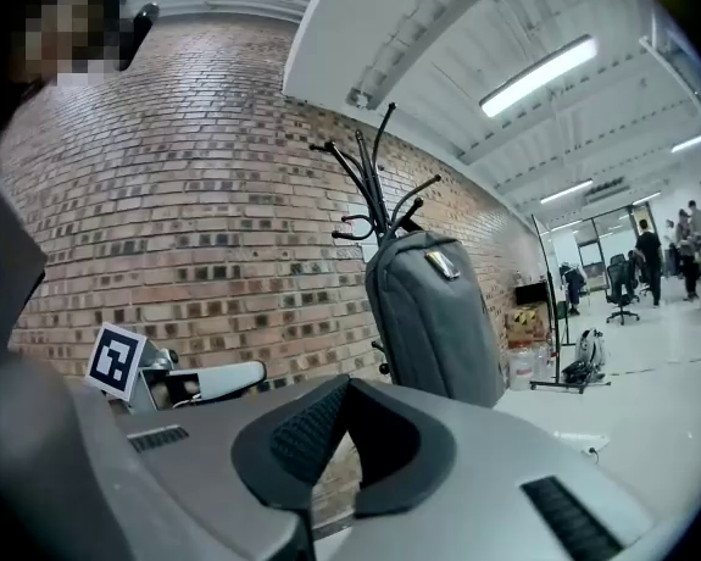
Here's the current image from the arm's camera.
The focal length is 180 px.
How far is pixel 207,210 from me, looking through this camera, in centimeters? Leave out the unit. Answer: 56.7
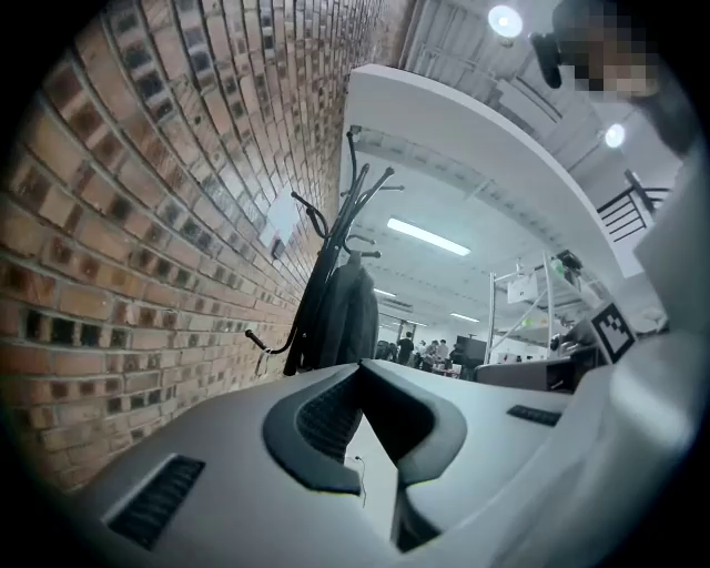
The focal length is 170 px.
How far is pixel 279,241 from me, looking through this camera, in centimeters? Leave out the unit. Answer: 80.3
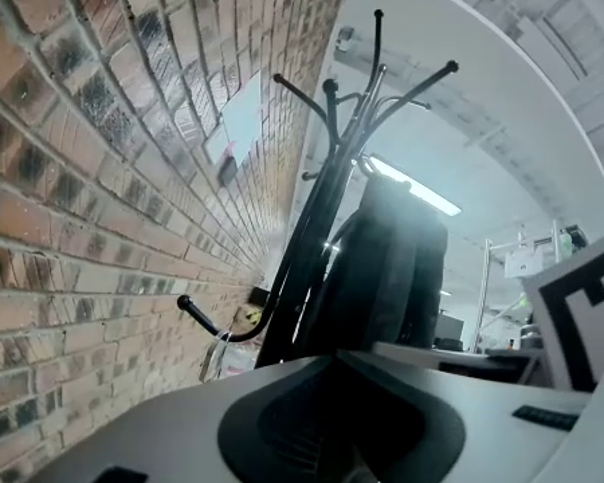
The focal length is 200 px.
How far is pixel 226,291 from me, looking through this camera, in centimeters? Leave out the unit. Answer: 129.2
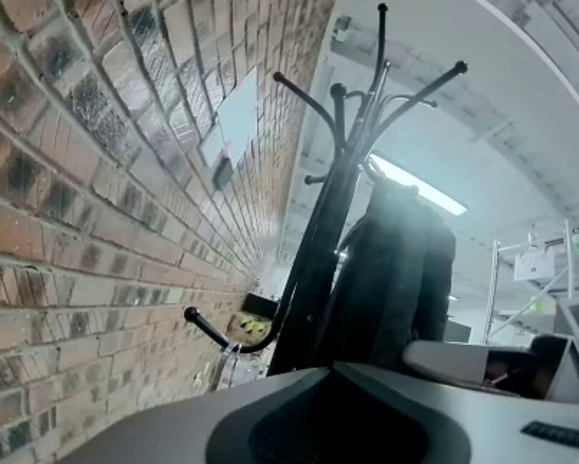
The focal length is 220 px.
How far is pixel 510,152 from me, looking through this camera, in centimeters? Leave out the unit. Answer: 127.1
